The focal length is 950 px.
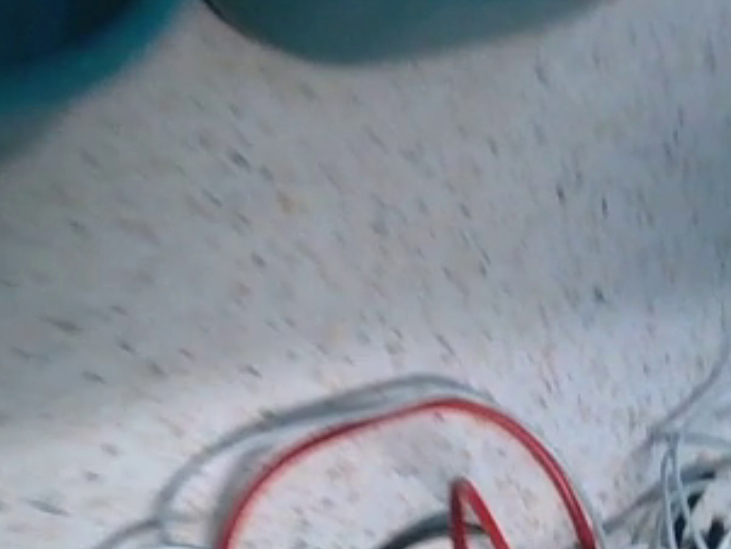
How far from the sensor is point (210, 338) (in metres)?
0.218

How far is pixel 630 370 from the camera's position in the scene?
27.3 cm

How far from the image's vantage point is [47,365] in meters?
0.200

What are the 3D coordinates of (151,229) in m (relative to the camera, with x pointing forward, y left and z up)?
(0.218, 0.049, 0.010)

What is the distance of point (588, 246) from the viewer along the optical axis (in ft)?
0.909

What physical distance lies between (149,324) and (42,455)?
0.037 m

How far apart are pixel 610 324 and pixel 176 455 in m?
0.134

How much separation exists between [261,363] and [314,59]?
0.076m

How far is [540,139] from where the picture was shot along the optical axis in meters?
0.279

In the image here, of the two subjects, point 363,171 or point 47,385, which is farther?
point 363,171

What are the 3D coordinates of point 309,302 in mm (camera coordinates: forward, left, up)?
(232, 14, -7)

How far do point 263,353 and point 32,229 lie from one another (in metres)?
0.058

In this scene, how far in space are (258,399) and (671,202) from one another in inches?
6.00

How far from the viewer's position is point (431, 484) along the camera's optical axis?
9.20 inches

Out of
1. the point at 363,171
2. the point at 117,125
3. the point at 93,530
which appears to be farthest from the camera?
the point at 363,171

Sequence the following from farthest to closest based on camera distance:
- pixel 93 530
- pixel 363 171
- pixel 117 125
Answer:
pixel 363 171, pixel 117 125, pixel 93 530

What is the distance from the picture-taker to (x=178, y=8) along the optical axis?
0.529 feet

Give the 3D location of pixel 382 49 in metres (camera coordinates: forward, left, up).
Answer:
(0.236, -0.004, 0.054)

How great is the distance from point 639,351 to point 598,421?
2.8 cm

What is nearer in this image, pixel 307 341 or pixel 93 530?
pixel 93 530

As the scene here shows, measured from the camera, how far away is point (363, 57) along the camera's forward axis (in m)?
0.238

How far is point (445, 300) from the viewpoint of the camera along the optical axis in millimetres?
250
